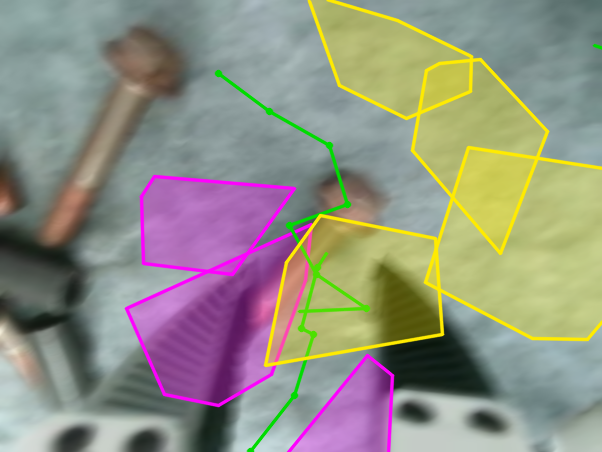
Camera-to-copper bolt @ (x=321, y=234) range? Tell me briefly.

Maybe 12.3 cm.

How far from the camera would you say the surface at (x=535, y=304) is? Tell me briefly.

13.4 cm.

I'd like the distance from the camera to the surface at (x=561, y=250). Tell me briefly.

Close to 12.8 cm.

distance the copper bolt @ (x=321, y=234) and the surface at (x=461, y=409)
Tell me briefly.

~6.2 cm

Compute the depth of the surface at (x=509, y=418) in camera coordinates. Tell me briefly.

Estimated at 7.0 cm.

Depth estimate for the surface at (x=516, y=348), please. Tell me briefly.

Its depth is about 14.0 cm.

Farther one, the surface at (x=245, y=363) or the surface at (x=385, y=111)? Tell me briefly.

The more distant is the surface at (x=245, y=363).

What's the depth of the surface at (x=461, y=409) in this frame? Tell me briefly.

7.2 cm, roughly.

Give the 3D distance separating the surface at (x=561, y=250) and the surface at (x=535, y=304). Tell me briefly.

My estimate is 1.9 cm.

